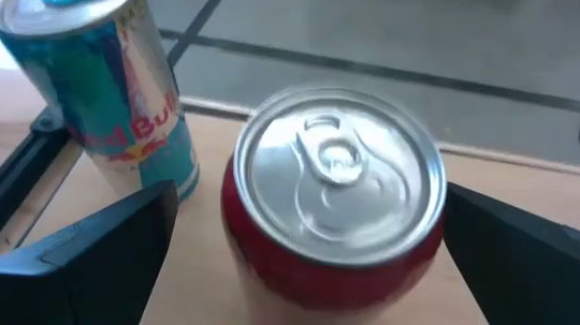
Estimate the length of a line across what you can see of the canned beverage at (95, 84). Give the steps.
Actual size ~ 4.9 cm
Endpoints: (47, 101), (166, 60)
Size in pixels = sqrt((166 - 47)**2 + (101 - 60)**2) = 126 px
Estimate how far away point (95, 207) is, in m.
0.216
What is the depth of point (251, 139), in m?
0.102
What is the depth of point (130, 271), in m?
0.078
